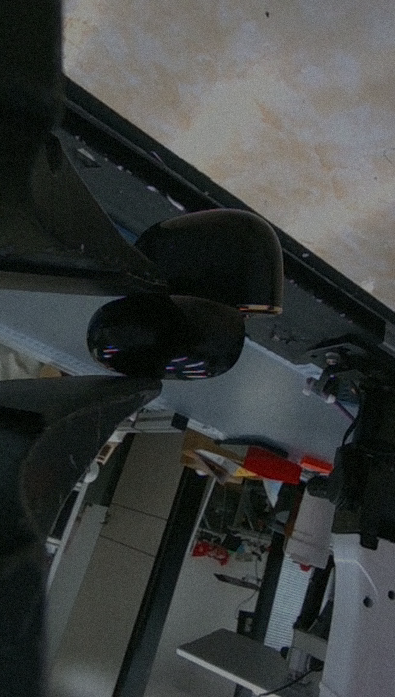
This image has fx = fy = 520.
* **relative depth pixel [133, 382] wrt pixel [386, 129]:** -108 mm
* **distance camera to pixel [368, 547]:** 397 mm
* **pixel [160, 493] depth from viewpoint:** 4431 mm
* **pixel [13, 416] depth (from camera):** 70 mm
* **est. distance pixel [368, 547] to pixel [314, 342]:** 172 mm
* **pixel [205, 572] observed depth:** 4816 mm
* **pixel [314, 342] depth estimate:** 460 mm
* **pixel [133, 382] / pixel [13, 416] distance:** 53 mm
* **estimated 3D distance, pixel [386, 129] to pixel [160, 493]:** 4421 mm
